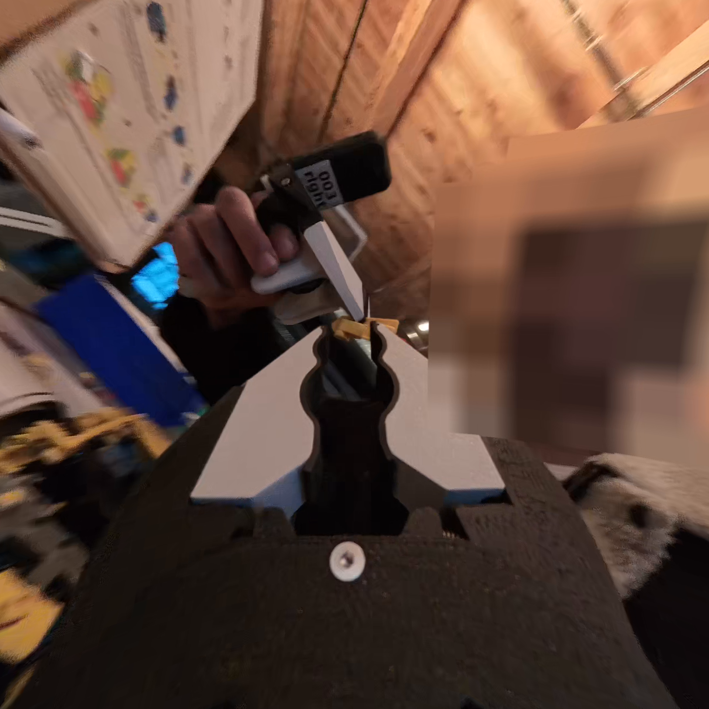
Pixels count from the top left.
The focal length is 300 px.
1. Does the camera see pixel 453,73 from a shorter distance than pixel 535,477? Yes or no?
No
2. Pixel 64,240 is how far from the camera?
2.075 m
3. camera to pixel 1,217 distance pls
0.349 m
4. Tell me whether pixel 568,71 is closer to the camera than pixel 223,69. Yes or no?
No
5. Say the depth of pixel 97,146.
0.310 m
